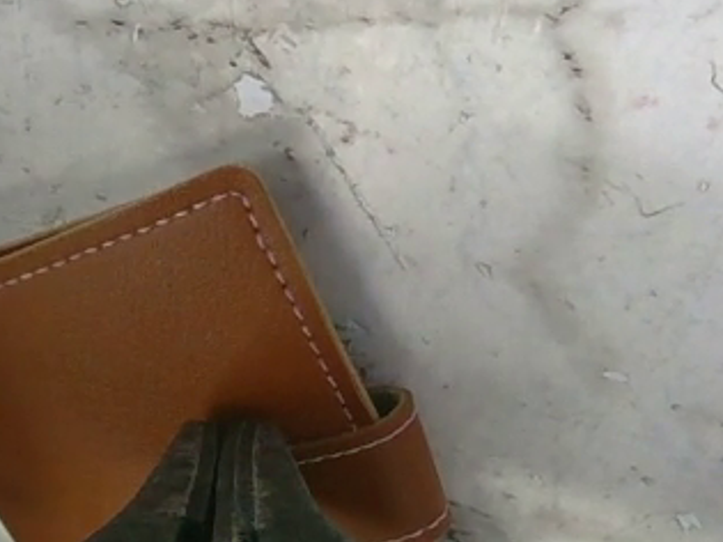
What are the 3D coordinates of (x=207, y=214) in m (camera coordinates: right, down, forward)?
(-0.022, -0.008, 0.138)

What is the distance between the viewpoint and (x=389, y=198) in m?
0.145

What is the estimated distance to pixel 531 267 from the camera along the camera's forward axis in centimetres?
14.5

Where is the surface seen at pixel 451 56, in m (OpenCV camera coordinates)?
(0.011, -0.028, 0.133)

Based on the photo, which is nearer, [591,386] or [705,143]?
[705,143]

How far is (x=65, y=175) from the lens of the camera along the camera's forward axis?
15.7 centimetres

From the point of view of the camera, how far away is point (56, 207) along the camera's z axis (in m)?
0.160

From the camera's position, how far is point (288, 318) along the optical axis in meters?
0.142

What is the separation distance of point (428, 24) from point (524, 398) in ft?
0.193

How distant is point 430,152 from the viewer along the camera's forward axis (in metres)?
0.140

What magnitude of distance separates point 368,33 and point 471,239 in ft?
0.107

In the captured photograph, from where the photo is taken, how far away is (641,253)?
0.140 m

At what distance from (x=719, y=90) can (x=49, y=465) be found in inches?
4.51

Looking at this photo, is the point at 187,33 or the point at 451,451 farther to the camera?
the point at 451,451

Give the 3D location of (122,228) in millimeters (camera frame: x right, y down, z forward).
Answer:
(-35, -6, 141)

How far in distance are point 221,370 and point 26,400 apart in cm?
3.4

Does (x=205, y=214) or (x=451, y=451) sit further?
(x=451, y=451)

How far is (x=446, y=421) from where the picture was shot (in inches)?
6.32

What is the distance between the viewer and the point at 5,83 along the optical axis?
15.2 cm

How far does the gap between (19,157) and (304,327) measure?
56 millimetres

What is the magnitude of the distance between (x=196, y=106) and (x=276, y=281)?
1.14 inches
